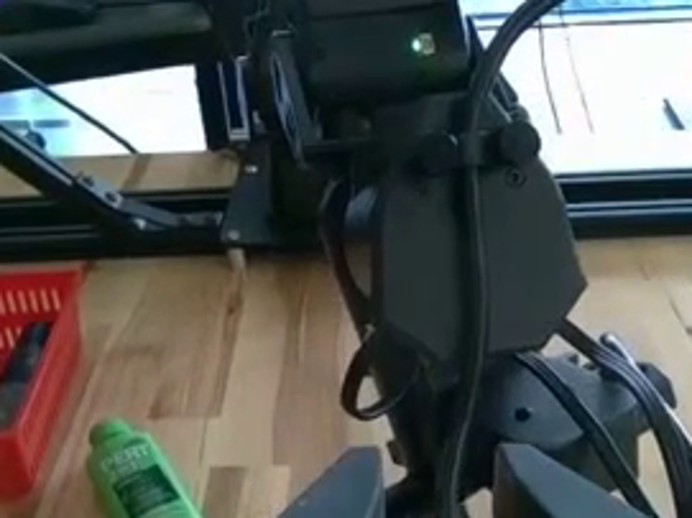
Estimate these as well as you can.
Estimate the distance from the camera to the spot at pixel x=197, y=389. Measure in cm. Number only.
50.3
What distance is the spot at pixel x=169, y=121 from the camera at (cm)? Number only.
106.6
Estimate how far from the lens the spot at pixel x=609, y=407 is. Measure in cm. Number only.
28.0
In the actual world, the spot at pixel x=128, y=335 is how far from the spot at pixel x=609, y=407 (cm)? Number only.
36.3
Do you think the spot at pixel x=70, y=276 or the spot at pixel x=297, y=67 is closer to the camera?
spot at pixel x=297, y=67
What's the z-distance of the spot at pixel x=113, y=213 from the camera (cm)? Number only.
62.2
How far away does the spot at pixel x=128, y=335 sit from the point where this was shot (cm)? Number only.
55.5
